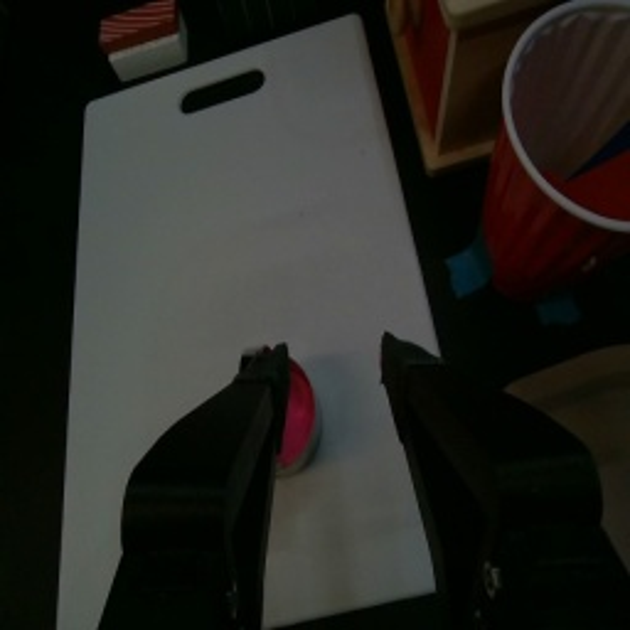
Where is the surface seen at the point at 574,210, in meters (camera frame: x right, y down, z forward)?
(0.109, -0.033, 0.159)

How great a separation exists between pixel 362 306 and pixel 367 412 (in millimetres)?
56

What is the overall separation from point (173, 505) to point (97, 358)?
26.0cm

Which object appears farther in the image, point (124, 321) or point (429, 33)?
point (124, 321)

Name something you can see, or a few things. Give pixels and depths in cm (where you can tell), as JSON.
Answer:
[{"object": "small red dough disc", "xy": [291, 424]}, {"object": "white cutting board", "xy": [198, 271], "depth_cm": 29.9}]

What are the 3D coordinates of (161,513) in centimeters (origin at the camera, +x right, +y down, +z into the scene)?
(-2.8, 2.7, 7.0)

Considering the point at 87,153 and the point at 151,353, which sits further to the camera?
the point at 87,153

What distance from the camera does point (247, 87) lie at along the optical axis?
346mm

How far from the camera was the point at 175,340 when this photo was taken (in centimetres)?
28.5

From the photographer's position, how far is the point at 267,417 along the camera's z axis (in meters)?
0.106

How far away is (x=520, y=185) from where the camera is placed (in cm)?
17.7

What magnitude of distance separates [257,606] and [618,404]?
0.233m

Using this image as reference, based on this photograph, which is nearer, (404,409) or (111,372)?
(404,409)

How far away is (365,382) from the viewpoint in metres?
0.254

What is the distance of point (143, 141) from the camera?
0.347 meters

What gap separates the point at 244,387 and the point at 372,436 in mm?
154

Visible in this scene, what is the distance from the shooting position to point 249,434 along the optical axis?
0.287 ft

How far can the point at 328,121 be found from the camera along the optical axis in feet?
1.053
